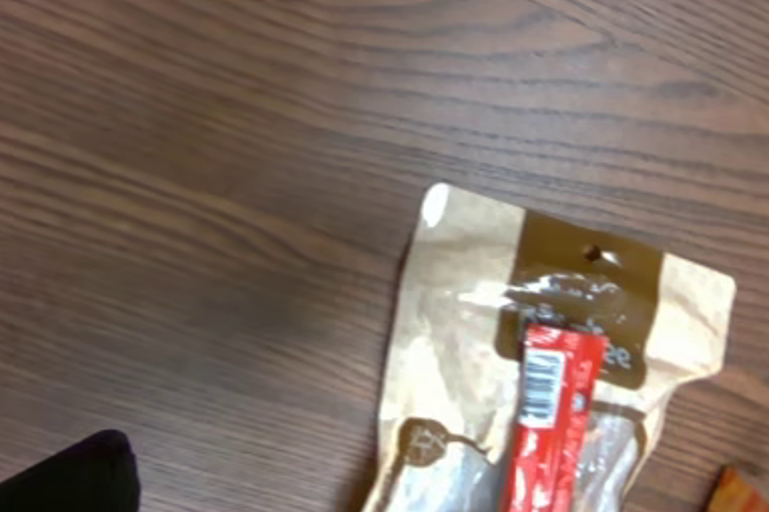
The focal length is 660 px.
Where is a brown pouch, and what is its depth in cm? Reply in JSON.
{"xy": [510, 268], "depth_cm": 27.8}
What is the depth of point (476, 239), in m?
0.28
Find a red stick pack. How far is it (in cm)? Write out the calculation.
Position in the image: (565, 352)
Edge pixels: (512, 459), (576, 469)
Apparent size = sqrt((576 - 512)^2 + (469 - 459)^2) = 65 px
Real size: about 2.7 cm
Depth = focal length * real size / apparent size = 660 * 2.7 / 65 = 27.4 cm
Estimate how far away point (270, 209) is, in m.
0.27
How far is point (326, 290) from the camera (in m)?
0.28
